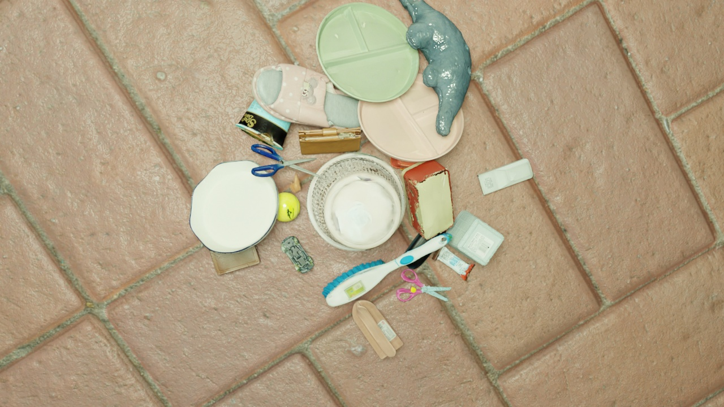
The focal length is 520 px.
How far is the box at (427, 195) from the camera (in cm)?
111.4
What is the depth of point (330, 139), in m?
1.099
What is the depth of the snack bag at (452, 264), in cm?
120.4
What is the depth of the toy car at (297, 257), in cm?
117.0
